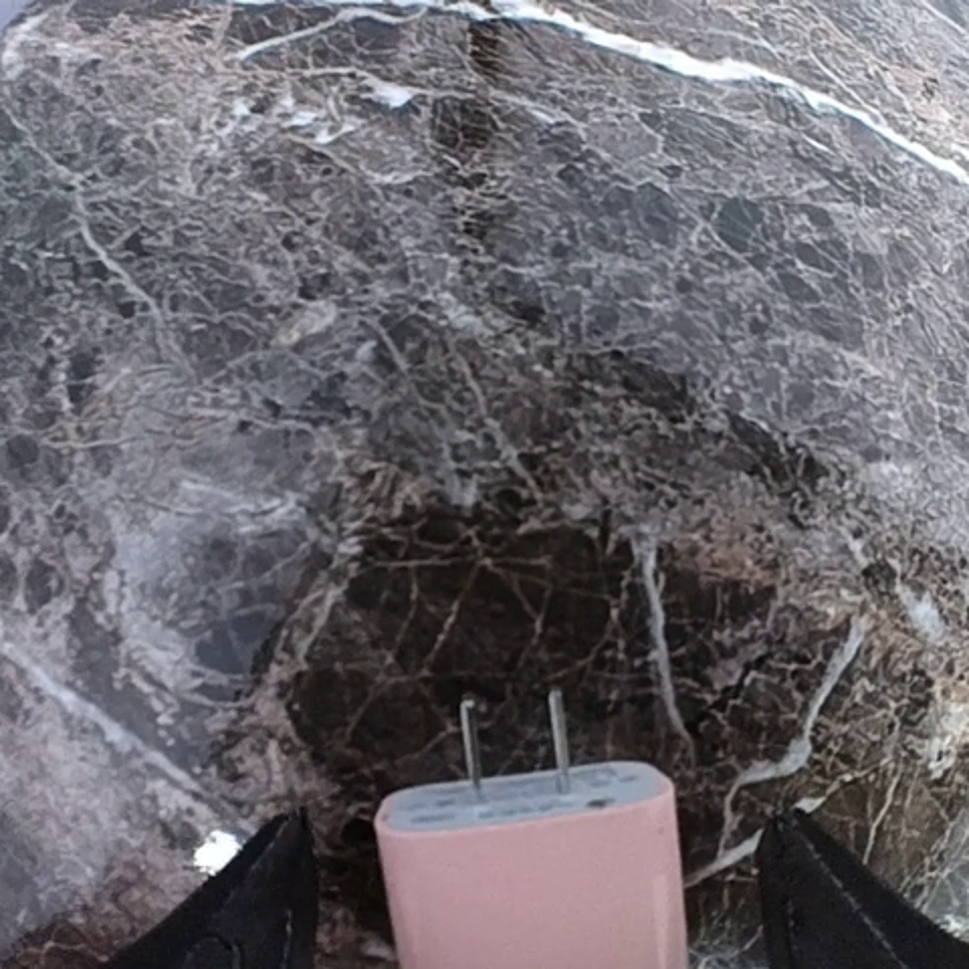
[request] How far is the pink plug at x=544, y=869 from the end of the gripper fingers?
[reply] 13 millimeters
